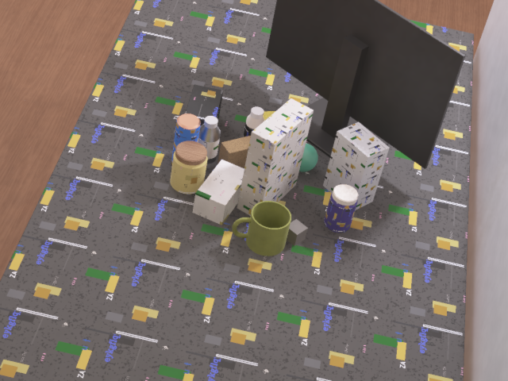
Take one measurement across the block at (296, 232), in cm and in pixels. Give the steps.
True size ≈ 5.1 cm
Endpoints: (294, 245), (299, 222)
Size in the image = √((299 − 294)² + (245 − 222)²) = 24 px
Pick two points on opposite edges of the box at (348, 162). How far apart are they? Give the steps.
True size ≈ 12.1 cm
Endpoints: (330, 157), (381, 173)
Size in the image = √((381 − 330)² + (173 − 157)²) = 53 px
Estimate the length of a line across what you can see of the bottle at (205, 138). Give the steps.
True size ≈ 4.7 cm
Endpoints: (198, 138), (218, 140)
Size in the image = √((218 − 198)² + (140 − 138)²) = 20 px
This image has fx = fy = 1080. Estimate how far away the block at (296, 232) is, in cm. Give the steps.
Depth = focal length × true size ÷ size in the image = 1080 × 5.1 ÷ 24 = 229.5 cm
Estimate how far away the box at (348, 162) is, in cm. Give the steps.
Depth = focal length × true size ÷ size in the image = 1080 × 12.1 ÷ 53 = 246.6 cm
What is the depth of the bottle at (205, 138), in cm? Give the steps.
Depth = focal length × true size ÷ size in the image = 1080 × 4.7 ÷ 20 = 253.8 cm
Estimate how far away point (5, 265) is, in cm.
335.1
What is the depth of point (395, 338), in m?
2.175
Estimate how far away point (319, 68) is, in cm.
257.6
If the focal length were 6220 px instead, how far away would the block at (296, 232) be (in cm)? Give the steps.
Depth = focal length × true size ÷ size in the image = 6220 × 5.1 ÷ 24 = 1321.7 cm
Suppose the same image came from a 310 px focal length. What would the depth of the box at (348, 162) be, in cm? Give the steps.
Depth = focal length × true size ÷ size in the image = 310 × 12.1 ÷ 53 = 70.8 cm
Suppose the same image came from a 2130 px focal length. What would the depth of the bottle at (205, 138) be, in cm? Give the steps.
Depth = focal length × true size ÷ size in the image = 2130 × 4.7 ÷ 20 = 500.6 cm
